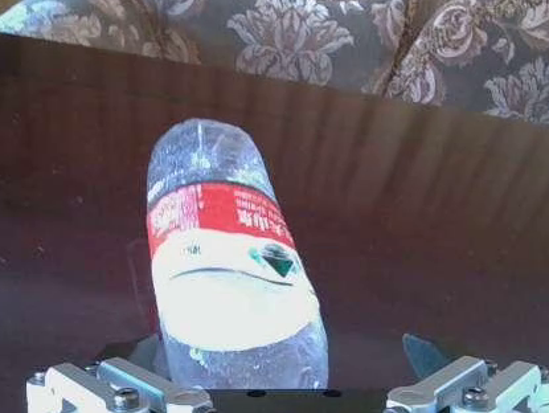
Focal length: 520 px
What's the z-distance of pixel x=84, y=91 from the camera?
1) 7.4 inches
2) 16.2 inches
2

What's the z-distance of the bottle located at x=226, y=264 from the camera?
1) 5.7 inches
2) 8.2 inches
2

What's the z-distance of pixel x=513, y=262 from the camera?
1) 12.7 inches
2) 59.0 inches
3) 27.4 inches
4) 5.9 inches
1

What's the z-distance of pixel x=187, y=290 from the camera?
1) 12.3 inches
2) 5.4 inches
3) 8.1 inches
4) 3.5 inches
3

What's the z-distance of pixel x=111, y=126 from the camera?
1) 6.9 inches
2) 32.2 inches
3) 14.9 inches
3

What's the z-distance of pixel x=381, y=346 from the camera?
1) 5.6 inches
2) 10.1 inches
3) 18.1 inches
2

